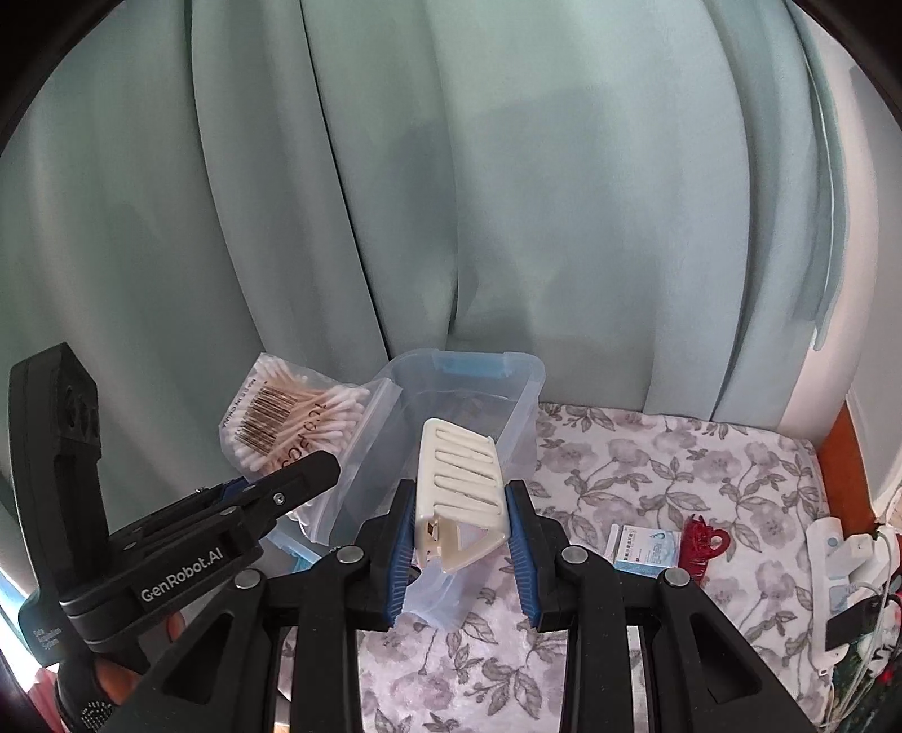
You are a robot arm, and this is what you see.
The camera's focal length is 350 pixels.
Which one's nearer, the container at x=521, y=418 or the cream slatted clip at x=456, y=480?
the cream slatted clip
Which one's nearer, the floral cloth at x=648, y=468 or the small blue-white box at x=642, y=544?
the small blue-white box
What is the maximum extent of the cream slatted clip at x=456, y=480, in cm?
about 5.4 cm
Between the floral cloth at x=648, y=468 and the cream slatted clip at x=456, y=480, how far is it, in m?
about 0.396 m
